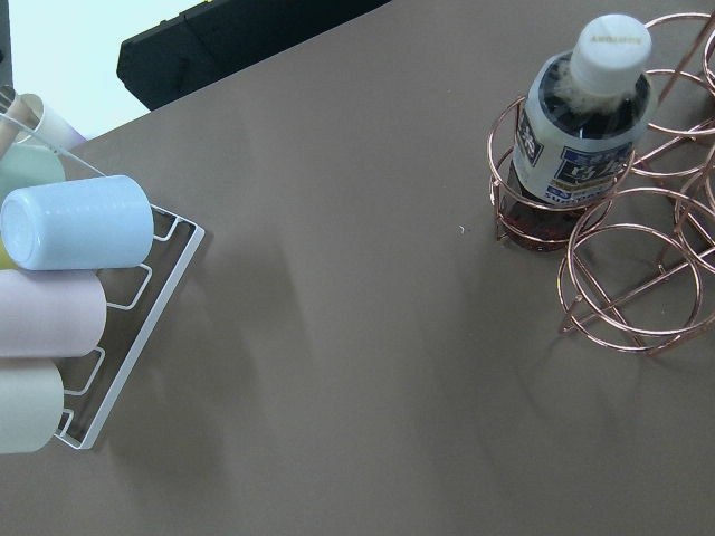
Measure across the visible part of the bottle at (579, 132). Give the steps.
Actual size: about 6.1 cm
Edges: (524, 102), (628, 159)
Size in the image = sqrt((628 - 524)^2 + (159 - 102)^2) = 119 px
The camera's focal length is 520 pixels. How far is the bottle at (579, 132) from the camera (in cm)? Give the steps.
Depth = focal length * actual size / size in the image = 520 * 6.1 / 119 = 26.7 cm
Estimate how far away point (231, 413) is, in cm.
44.5
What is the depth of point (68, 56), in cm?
78.3
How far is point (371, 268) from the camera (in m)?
0.450
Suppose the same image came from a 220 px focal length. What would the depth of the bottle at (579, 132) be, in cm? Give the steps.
Depth = focal length * actual size / size in the image = 220 * 6.1 / 119 = 11.3 cm
